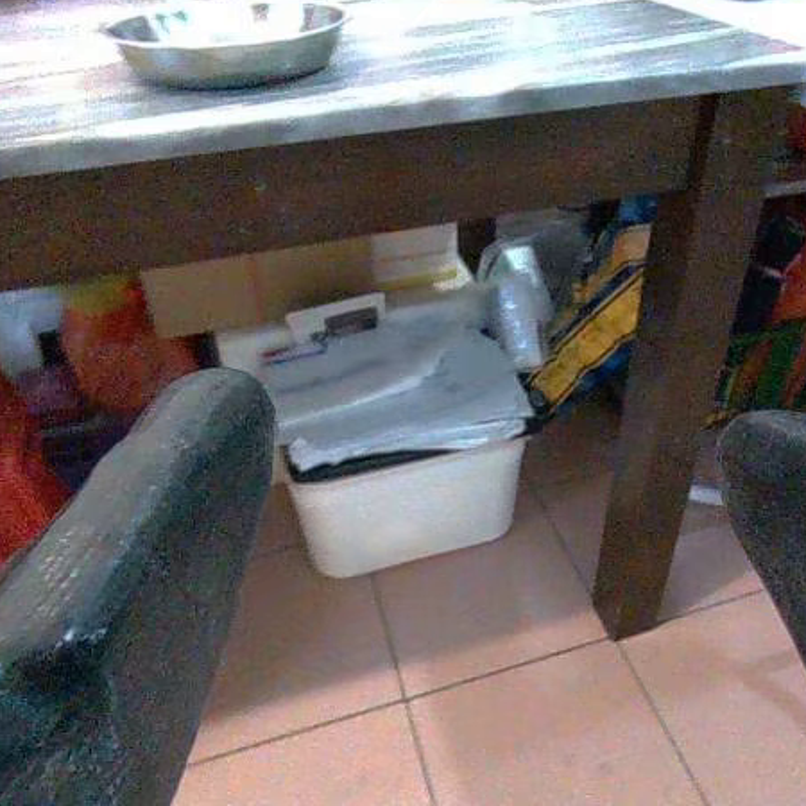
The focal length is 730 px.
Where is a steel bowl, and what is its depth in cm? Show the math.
Position in the image: (219, 54)
Opposite edges: (120, 49), (338, 39)
Apparent span = √((338 − 120)² + (49 − 39)²) = 218 px
True span ≈ 13.2 cm
Depth = focal length × true span / apparent span = 730 × 13.2 / 218 = 44.2 cm
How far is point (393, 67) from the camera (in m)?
0.48
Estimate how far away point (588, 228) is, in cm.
118.0
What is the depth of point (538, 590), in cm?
99.9
